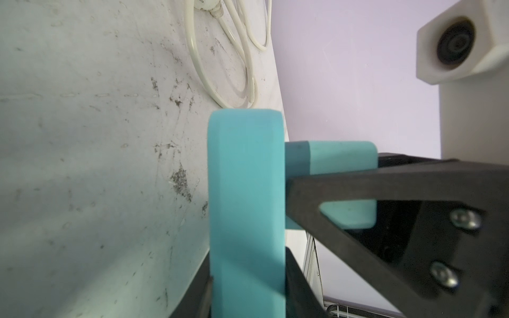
- Hey, is the hand aimed at the teal block at x=246, y=133 to within about 50 millimeters? True or false?
- False.
- How far is the teal block at x=246, y=133 in front of your fingers, counting only the direction they point? (Unit: mm) Roughly is fine.
- 5 millimeters.
